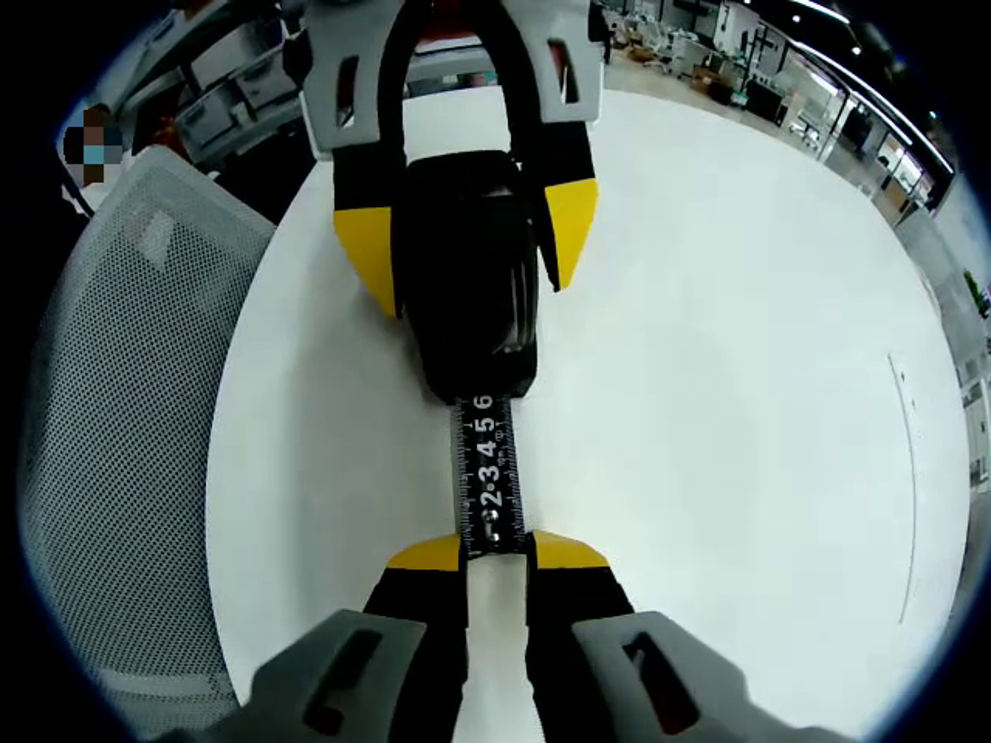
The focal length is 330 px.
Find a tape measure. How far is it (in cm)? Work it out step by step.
Pixel: (490, 506)
Endpoints: (458, 479), (516, 471)
Apparent span = √((516 − 458)² + (479 − 471)²) = 59 px
Real span ≈ 2.2 cm
Depth = focal length × real span ÷ apparent span = 330 × 2.2 ÷ 59 = 12.3 cm
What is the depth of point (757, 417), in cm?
13.7
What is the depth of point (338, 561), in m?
0.122
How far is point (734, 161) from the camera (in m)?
0.239
